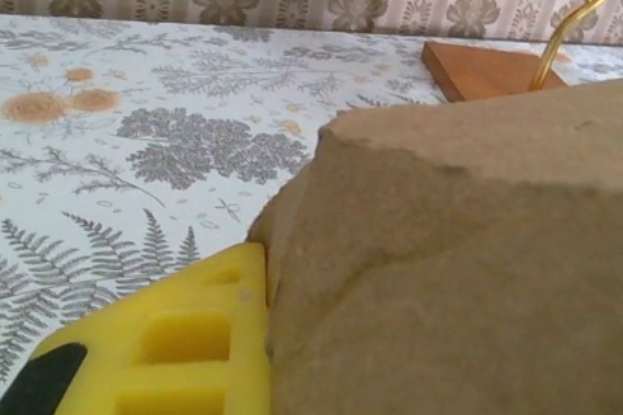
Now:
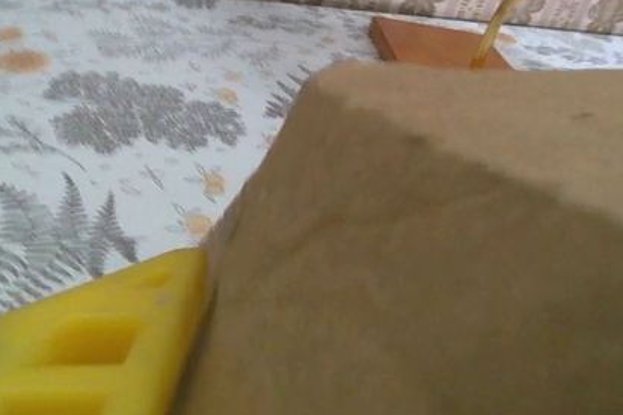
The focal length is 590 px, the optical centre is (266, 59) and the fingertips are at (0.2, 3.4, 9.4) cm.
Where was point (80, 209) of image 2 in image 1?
[164, 244]
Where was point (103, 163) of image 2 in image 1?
[180, 199]
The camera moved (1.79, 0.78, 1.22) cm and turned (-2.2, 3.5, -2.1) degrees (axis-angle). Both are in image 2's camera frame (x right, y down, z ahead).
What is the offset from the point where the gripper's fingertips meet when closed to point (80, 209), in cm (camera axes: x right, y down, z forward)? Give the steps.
Match in image 1: (164, 244)
Lens distortion: small
With the camera's turn undone = (164, 244) rotated by (2.2, -3.5, 2.1) degrees = (121, 217)
Parallax in x = 121 − 80 = 41 px
Pixels from centre = 121 − 266 = -145 px
Depth = (focal length × move right − pixels from centre × move ahead) ÷ parallax = (590 × 1.79 − (-145) × 1.22) ÷ 41 = (1056.1 − (-176.9)) ÷ 41 = 1233 ÷ 41 = 30.1 cm
Right of the camera = (x − centre x) × depth ÷ focal length = (80 − 266) × 30.1 ÷ 590 = -9.5 cm
Down from the camera = (y − centre y) × depth ÷ focal length = (209 − 59) × 30.1 ÷ 590 = 7.7 cm
From the fingertips = (right, down, depth) − fingertips = (-9.5, 7.7, 30.1) − (0.2, 3.4, 9.4) = (-9.7, 4.3, 20.7) cm
Is that point where the fingertips would close? no
